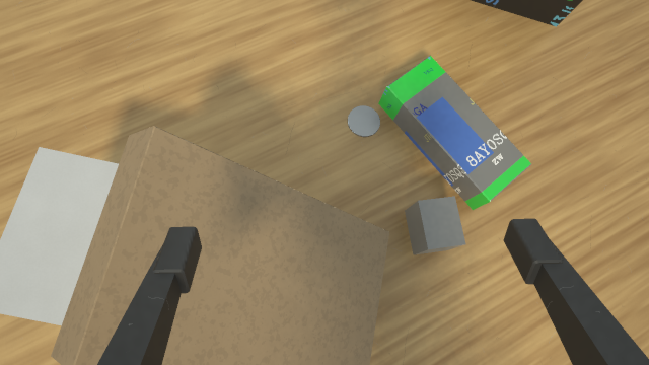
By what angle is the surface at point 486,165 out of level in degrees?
0
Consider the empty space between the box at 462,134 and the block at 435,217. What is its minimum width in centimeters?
1.8
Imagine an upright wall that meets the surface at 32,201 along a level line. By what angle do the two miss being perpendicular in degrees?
0
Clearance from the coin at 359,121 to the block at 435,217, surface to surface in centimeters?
5.9
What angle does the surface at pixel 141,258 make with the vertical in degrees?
50
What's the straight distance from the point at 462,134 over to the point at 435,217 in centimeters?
6.2
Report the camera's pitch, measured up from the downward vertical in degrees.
17
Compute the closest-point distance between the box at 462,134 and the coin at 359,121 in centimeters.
0.6
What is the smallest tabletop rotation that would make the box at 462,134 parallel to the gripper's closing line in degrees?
52
